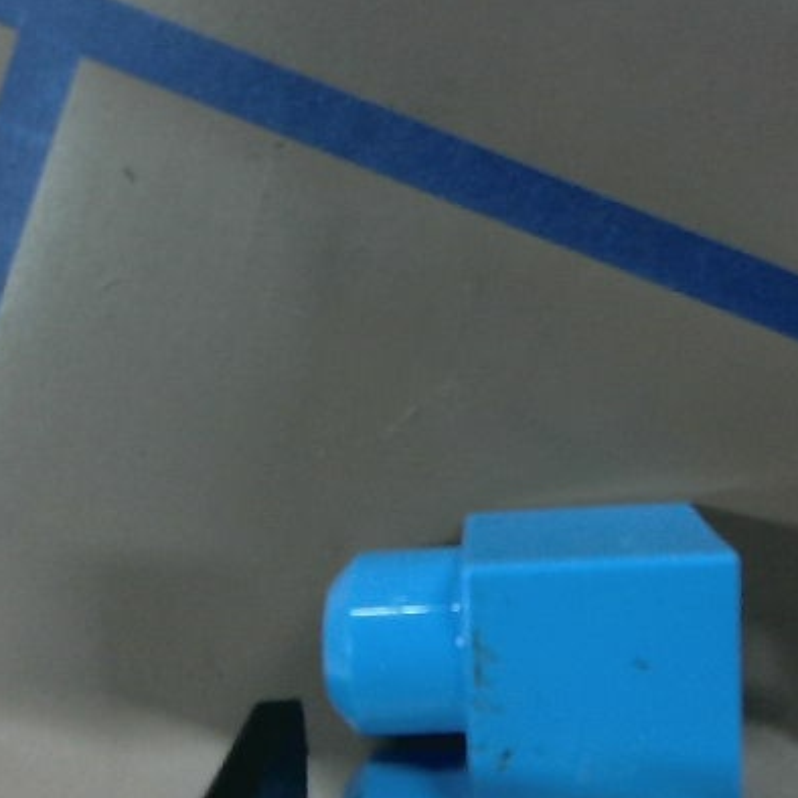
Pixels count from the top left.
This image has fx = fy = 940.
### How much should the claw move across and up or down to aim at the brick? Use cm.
0.5 cm left / 2.4 cm up

